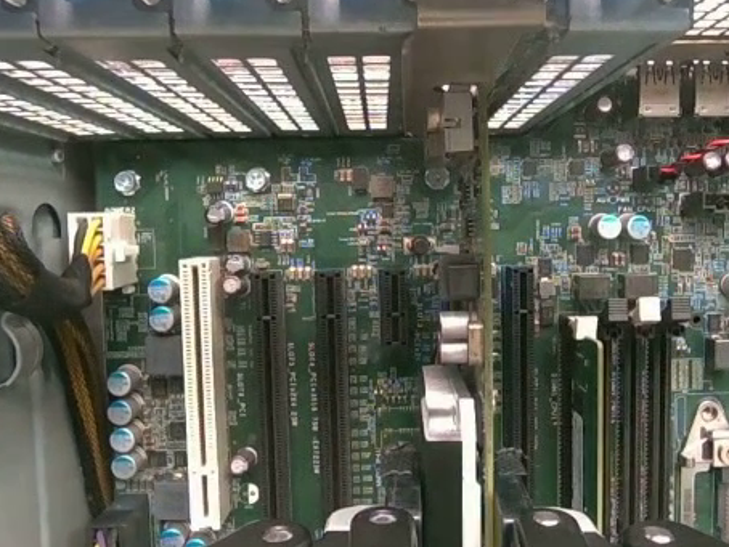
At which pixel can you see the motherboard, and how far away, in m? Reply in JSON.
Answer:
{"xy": [336, 215], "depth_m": 0.209}

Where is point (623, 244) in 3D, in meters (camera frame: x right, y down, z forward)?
(0.087, -0.010, 0.206)

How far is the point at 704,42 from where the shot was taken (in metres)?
0.169

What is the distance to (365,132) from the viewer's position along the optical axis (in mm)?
199

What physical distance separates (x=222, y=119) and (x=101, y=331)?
0.086 m

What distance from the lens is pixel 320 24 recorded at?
99mm

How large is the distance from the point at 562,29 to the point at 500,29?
0.011 metres

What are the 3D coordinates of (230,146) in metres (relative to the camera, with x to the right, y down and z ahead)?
(-0.043, -0.041, 0.209)

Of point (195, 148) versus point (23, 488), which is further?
point (195, 148)

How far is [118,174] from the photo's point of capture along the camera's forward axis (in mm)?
211

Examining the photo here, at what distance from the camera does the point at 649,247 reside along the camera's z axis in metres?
0.206

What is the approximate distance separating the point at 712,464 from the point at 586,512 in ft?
0.170

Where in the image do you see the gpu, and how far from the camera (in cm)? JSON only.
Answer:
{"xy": [450, 432], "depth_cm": 13.5}

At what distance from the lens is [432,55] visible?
11.0cm

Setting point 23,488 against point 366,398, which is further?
point 366,398

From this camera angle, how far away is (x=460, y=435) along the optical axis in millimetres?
133

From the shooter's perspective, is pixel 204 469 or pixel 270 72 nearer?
pixel 270 72

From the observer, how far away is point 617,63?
0.116m

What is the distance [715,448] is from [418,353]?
10.7 centimetres
